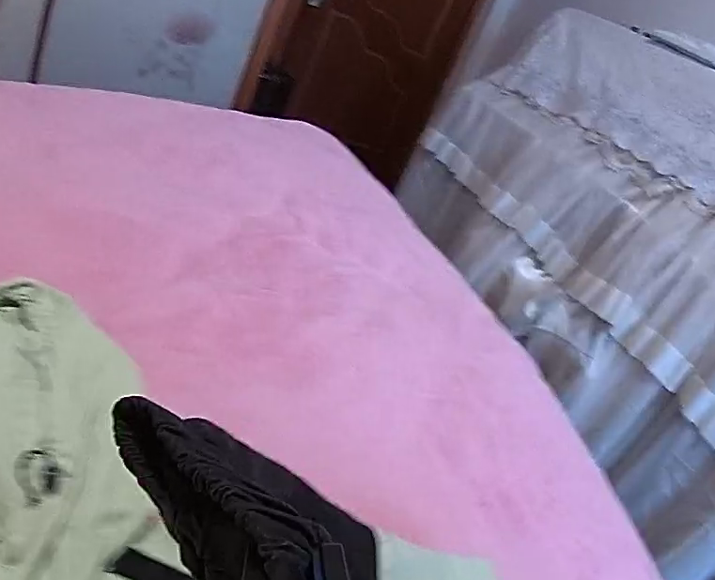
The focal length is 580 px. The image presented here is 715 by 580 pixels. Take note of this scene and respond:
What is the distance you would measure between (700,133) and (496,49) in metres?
1.639

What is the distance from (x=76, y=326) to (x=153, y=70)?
1.607 meters

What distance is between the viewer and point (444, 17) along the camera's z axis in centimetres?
268.7

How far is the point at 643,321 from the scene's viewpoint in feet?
3.589

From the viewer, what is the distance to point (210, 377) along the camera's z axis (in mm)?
510

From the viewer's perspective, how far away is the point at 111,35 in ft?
5.479

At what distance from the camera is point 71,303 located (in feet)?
1.636

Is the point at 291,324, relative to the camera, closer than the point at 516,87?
Yes

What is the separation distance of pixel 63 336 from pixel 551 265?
1.136 meters

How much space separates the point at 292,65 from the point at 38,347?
2.436 meters

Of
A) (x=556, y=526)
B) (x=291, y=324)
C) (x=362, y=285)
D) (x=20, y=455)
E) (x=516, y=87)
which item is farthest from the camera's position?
(x=516, y=87)

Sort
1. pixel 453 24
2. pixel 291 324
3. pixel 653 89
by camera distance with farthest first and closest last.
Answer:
1. pixel 453 24
2. pixel 653 89
3. pixel 291 324

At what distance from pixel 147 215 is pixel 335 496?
484 mm

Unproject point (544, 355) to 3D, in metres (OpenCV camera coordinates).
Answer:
(0.427, 0.133, 1.264)

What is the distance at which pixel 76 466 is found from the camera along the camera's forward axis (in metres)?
0.335

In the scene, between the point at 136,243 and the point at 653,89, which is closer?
the point at 136,243

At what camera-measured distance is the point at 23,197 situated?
2.207ft

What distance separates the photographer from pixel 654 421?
105.0 centimetres

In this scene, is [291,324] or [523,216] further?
[523,216]

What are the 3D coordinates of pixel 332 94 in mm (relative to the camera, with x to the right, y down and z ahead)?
(-101, -972, 2738)

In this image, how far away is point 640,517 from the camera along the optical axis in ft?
3.381

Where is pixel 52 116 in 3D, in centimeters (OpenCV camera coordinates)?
(-55.2, -35.5, 95.0)

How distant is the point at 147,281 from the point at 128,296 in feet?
0.143
